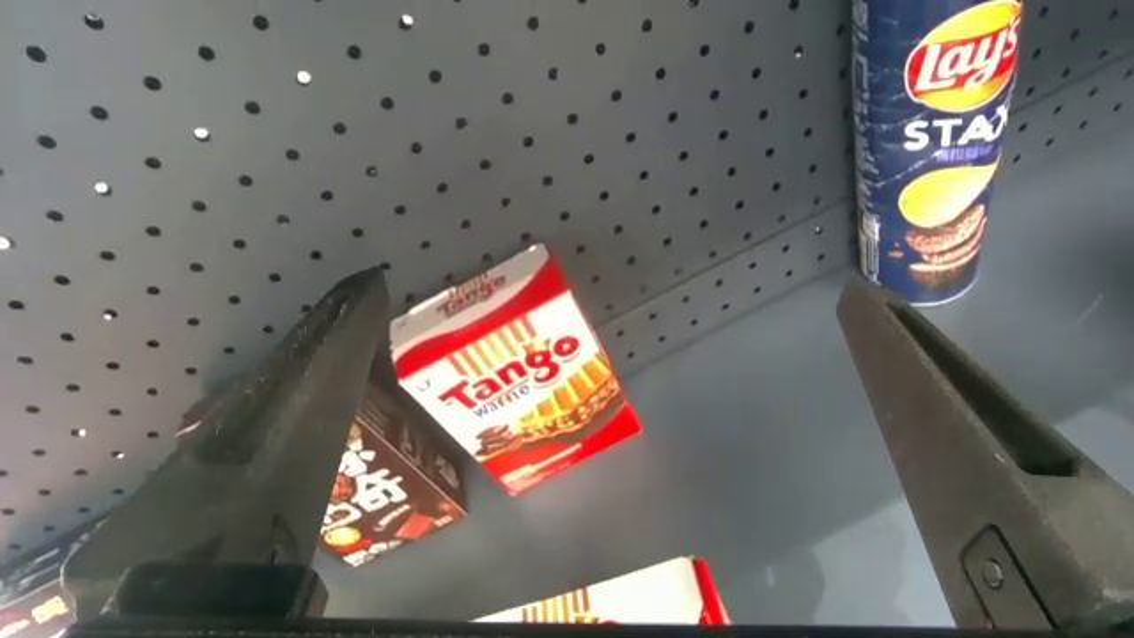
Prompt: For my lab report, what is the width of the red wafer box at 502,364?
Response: Looks like 9.7 cm.

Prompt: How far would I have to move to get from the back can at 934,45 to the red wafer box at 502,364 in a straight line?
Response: About 24.8 cm.

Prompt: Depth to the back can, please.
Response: 25.3 cm from the camera.

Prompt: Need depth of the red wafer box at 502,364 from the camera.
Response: Around 30.7 cm.

